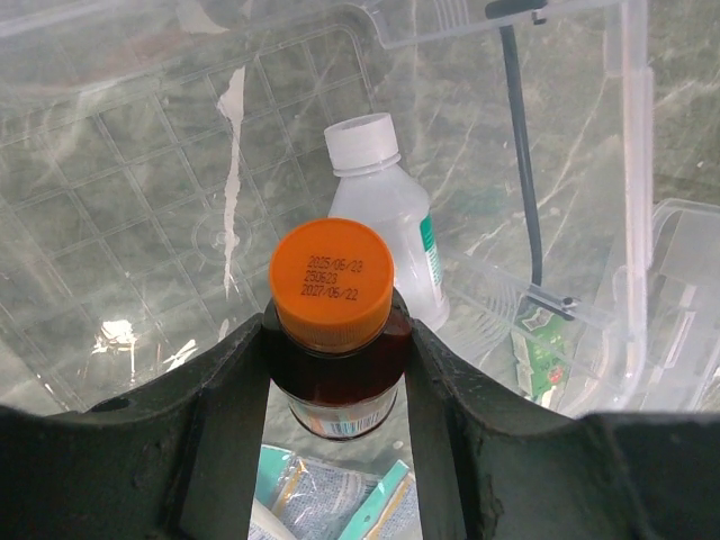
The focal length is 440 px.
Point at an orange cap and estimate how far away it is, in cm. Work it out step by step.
Pixel: (331, 267)
Opposite edges: (331, 218), (331, 351)
Apparent size = 351 - 218 = 133 px
Actual size ≈ 3.3 cm
Depth = focal length × actual size / apparent size = 440 × 3.3 / 133 = 10.9 cm
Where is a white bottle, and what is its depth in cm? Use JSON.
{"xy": [378, 196], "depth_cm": 18.1}
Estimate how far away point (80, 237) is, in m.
0.177
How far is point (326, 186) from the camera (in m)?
0.212
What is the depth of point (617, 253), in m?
0.314
